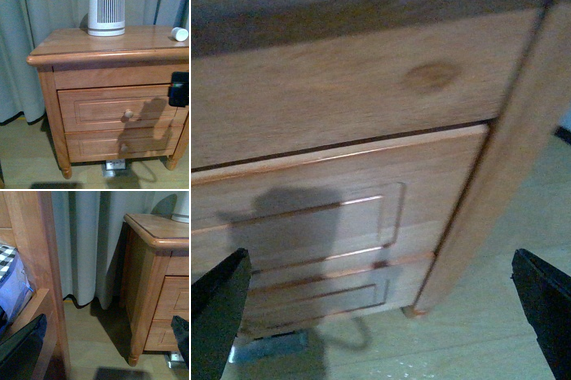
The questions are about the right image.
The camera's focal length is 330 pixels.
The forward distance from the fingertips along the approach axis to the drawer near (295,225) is 8cm.
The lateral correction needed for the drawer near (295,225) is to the left.
